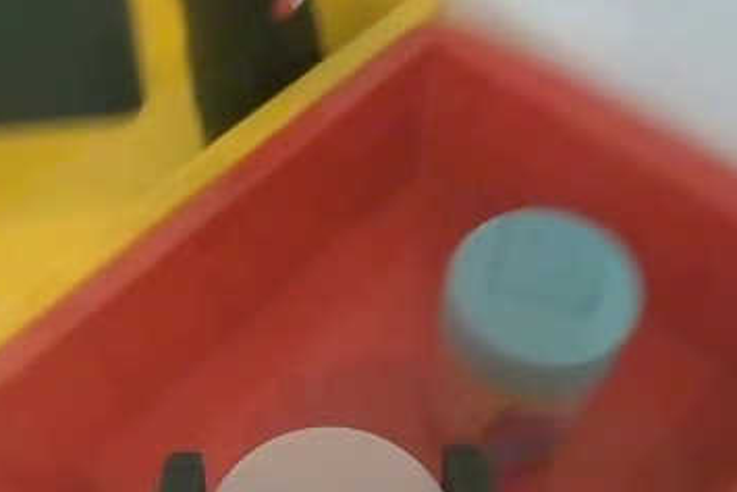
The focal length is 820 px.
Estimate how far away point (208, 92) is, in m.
0.298
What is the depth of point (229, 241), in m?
0.267
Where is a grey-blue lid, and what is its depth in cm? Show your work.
Location: (544, 287)
Edge pixels: (453, 258), (624, 344)
Size in pixels = √((624 − 453)² + (344 − 258)²) = 191 px
Actual size ≈ 4.8 cm
Depth = focal length × actual size / size in pixels = 820 × 4.8 / 191 = 20.6 cm
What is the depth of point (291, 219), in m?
0.287
